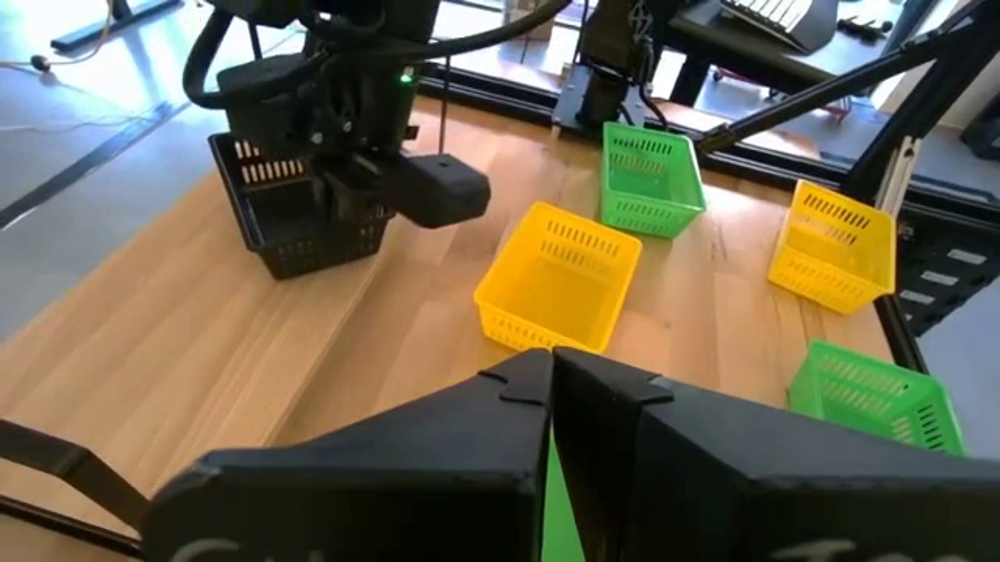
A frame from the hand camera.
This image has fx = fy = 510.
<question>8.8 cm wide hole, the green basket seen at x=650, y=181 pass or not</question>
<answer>No.</answer>
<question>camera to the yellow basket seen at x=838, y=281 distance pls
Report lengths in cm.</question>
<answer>~54.3 cm.</answer>
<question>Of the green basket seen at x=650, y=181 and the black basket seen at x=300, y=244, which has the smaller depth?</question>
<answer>The black basket.</answer>
